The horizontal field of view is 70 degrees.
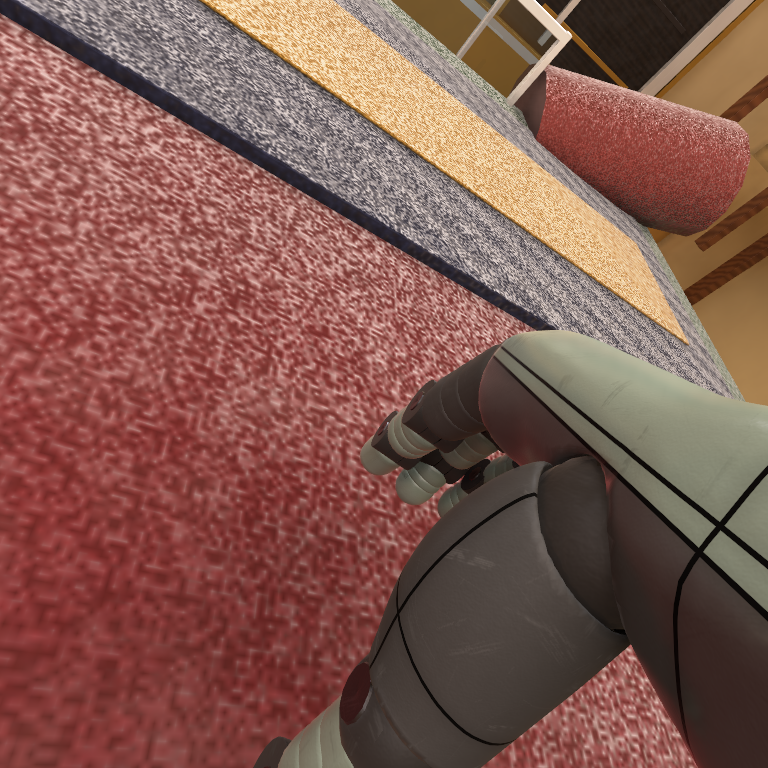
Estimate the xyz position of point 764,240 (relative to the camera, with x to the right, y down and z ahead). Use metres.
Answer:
(1.716, -0.647, 2.475)

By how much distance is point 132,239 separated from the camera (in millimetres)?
332

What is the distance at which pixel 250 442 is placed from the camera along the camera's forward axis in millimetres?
304

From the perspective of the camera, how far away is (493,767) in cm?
28.5

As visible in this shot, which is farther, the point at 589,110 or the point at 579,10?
the point at 579,10

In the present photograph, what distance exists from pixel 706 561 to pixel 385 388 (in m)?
0.34

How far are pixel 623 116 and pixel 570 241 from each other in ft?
1.54

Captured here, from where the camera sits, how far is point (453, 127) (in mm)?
775

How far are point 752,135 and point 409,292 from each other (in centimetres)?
340.2

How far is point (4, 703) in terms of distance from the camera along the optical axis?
186mm

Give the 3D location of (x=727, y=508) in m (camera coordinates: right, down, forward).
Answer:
(0.042, 0.015, 0.068)

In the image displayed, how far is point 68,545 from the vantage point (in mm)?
223

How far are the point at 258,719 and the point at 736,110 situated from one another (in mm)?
1854

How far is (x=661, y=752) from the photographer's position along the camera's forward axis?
36.8 cm

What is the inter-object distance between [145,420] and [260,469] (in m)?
0.06

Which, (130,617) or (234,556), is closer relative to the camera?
(130,617)

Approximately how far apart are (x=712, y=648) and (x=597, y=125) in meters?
1.22

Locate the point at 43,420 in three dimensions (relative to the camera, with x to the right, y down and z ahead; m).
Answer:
(-0.151, 0.016, 0.244)

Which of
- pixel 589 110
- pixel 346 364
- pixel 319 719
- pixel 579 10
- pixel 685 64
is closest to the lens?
pixel 319 719

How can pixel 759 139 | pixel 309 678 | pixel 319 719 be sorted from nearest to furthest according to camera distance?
1. pixel 319 719
2. pixel 309 678
3. pixel 759 139

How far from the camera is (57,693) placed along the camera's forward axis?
7.71 inches

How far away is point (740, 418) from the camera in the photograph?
76 millimetres

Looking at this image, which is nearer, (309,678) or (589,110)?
(309,678)
